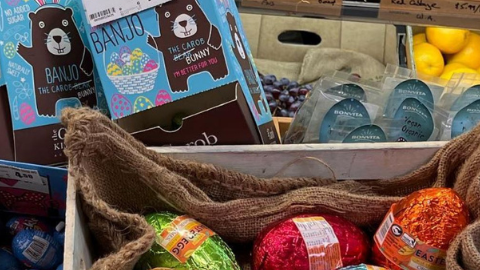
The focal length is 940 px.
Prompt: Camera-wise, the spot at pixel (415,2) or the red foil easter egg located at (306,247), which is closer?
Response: the red foil easter egg located at (306,247)

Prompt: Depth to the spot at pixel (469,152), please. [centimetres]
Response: 86.7 centimetres

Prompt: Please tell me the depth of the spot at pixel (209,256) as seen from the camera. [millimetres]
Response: 848 millimetres

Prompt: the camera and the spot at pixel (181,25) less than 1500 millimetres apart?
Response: yes

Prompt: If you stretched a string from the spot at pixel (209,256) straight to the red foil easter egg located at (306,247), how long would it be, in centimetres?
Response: 8.7 centimetres

